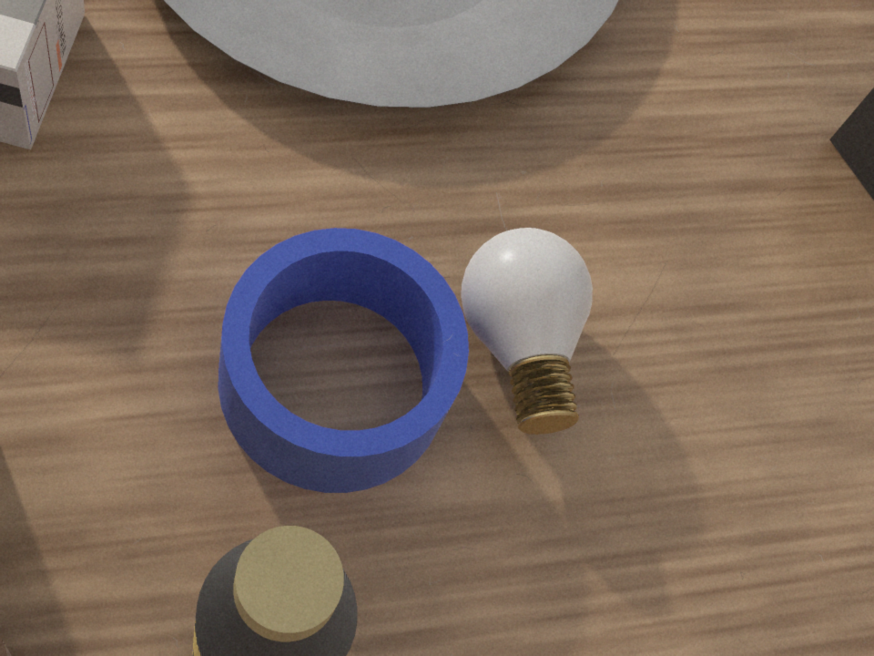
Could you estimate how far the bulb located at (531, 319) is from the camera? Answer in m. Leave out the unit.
0.542
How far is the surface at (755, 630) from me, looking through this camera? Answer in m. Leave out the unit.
0.556
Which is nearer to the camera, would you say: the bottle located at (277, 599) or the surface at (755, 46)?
bottle located at (277, 599)
